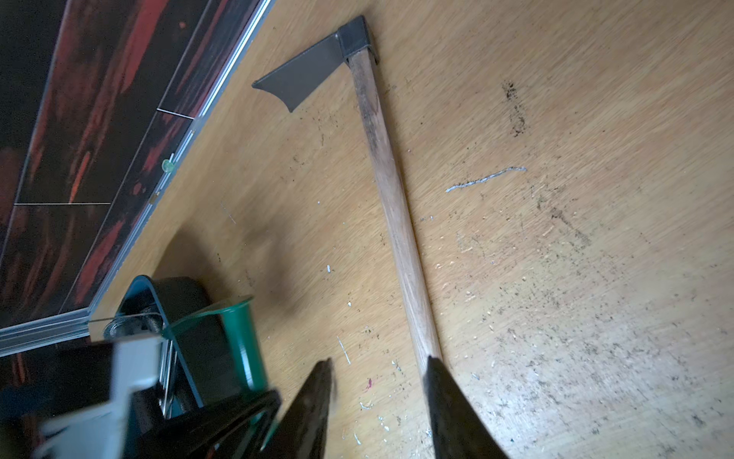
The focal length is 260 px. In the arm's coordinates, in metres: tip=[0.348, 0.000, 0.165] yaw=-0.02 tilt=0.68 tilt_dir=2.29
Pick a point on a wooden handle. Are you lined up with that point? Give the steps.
Wooden handle: pixel (421, 324)
Spot straight below the gripper: (372, 374)
Gap right in the image ≈ -0.025 m, ignoring height (the point only appears right of the landing spot because of the viewpoint)
Gap up in the image ≈ -0.027 m, ignoring height (the point only appears above the landing spot because of the viewpoint)
Image right, in the arm's axes = (cos(yaw), sin(yaw)) = (cos(-0.02), sin(-0.02)) = (1.000, -0.020)
Image up, in the arm's axes = (-sin(yaw), cos(yaw)) = (0.020, 1.000)
Move = gap right * image right + gap up * image up = -0.025 * (1.000, -0.020) + (-0.027) * (0.020, 1.000) = (-0.026, -0.026) m
New position = tip + move = (0.348, 0.000) + (-0.026, -0.026) = (0.322, -0.026) m
Distance to move = sqrt((-0.026)^2 + (-0.026)^2) = 0.037 m
Lined up (within 0.02 m)? 0.037 >= 0.02, so no
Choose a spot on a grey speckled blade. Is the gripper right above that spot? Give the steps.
Grey speckled blade: pixel (291, 82)
Spot straight below the gripper: (372, 374)
Gap right in the image ≈ -0.165 m
Gap up in the image ≈ 0.203 m
Image right, in the arm's axes = (cos(yaw), sin(yaw)) = (cos(-0.02), sin(-0.02)) = (1.000, -0.020)
Image up, in the arm's axes = (-sin(yaw), cos(yaw)) = (0.020, 1.000)
Move = gap right * image right + gap up * image up = -0.165 * (1.000, -0.020) + 0.203 * (0.020, 1.000) = (-0.161, 0.206) m
New position = tip + move = (0.348, 0.000) + (-0.161, 0.206) = (0.187, 0.206) m
Distance to move = sqrt((-0.161)^2 + 0.206^2) = 0.261 m
Lined up (within 0.02 m)? 0.261 >= 0.02, so no
